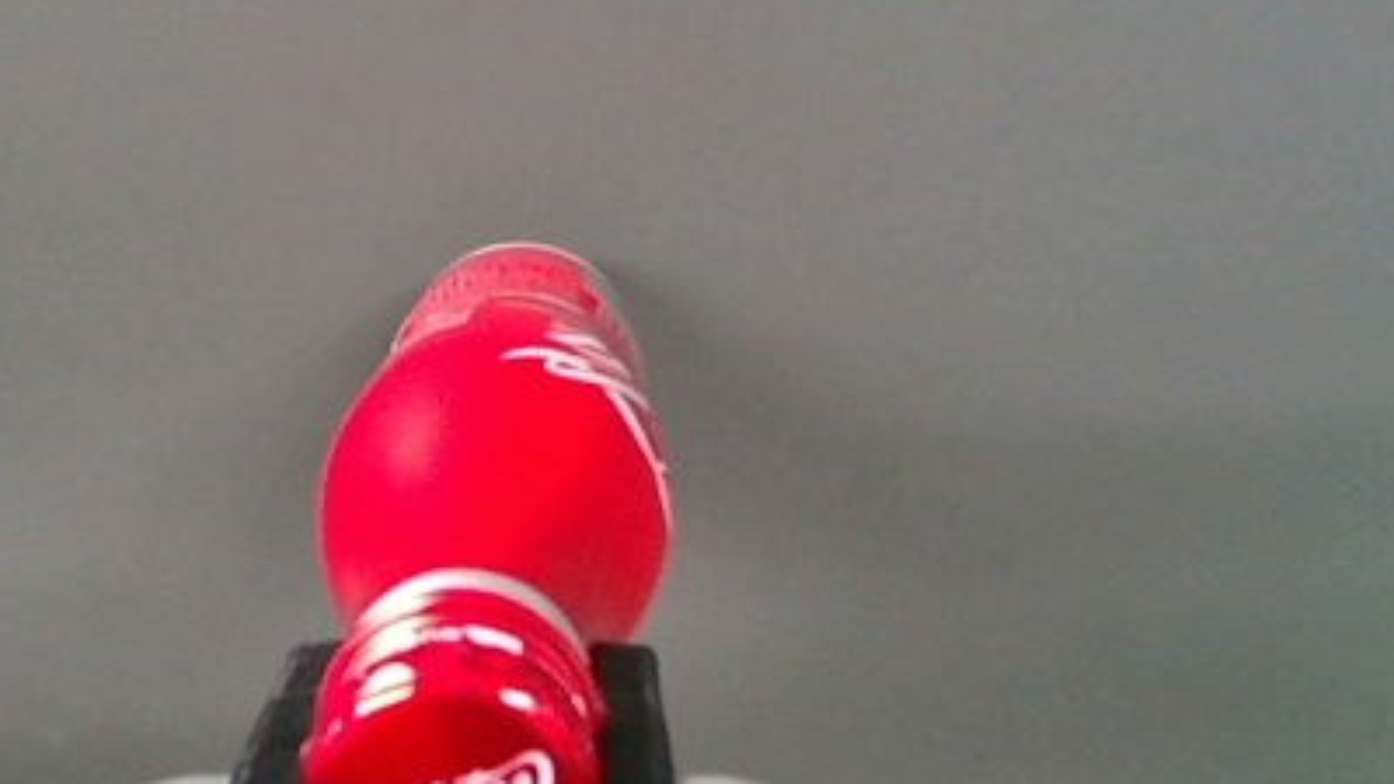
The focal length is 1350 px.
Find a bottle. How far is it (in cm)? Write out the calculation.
Pixel: (496, 486)
Edges: (326, 574), (649, 599)
Size in pixels = √((649 − 326)² + (599 − 574)²) = 324 px
Real size ≈ 4.5 cm
Depth = focal length × real size ÷ size in pixels = 1350 × 4.5 ÷ 324 = 18.8 cm
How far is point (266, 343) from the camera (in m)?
0.327
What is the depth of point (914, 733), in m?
0.351
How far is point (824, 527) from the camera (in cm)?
34.0
